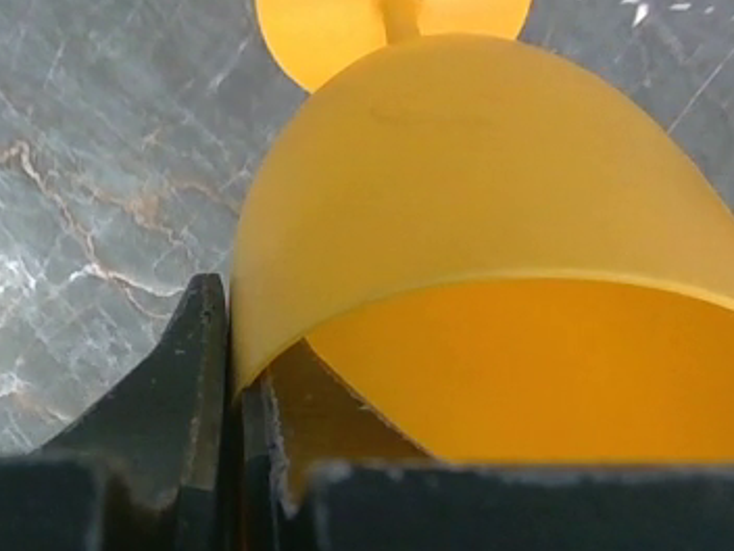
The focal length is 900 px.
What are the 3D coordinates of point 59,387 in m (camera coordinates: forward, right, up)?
(0.311, -0.109, -0.039)

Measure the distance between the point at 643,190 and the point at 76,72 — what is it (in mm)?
216

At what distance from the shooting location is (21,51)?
27.2 centimetres

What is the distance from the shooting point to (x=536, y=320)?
6.21 inches

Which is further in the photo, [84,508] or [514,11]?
[514,11]

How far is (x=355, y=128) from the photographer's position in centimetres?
12.8

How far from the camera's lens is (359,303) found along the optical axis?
3.87 inches

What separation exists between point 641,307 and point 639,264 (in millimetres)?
51

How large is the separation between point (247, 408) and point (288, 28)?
165 mm

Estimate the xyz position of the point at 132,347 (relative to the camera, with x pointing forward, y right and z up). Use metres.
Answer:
(0.316, -0.084, -0.026)

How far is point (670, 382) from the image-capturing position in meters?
0.144

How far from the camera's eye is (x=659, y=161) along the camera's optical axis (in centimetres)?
12.4

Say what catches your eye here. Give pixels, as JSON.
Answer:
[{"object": "yellow wine glass", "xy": [491, 211]}]

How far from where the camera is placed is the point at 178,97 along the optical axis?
29.4cm

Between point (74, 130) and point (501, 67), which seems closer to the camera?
point (501, 67)

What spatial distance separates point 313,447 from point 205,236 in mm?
239

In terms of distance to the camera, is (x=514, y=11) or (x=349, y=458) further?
(x=514, y=11)

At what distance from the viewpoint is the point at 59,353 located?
0.307 m
